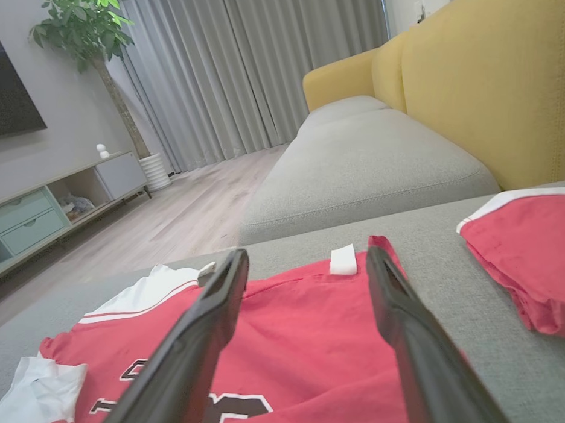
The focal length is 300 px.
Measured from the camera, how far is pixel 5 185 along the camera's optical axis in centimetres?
216.5

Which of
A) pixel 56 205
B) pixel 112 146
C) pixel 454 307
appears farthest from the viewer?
pixel 112 146

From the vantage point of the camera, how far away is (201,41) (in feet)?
11.44

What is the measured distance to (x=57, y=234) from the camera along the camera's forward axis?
2.09 meters

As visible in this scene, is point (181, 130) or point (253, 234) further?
point (181, 130)

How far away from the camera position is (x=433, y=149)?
656 mm

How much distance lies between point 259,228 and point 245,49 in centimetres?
336.9

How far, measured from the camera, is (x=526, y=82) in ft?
1.52

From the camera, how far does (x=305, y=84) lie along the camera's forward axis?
288.0 centimetres

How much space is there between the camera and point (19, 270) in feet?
7.15

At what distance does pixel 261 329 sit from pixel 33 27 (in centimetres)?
361.5

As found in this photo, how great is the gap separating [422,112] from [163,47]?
11.200 feet

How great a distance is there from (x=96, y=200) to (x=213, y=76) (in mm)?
1933

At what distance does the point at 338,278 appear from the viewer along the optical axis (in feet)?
0.88

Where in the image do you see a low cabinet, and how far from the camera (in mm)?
[25,216], 1925 mm

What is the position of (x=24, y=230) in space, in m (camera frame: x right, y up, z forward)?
(-1.604, -0.120, 1.904)

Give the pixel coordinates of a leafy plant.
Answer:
(86,23)

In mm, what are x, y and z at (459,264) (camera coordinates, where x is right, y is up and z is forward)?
(157, -47, 251)

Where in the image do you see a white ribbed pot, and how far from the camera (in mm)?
[155,169], 3313 mm

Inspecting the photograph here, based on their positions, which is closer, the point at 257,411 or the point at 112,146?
the point at 257,411
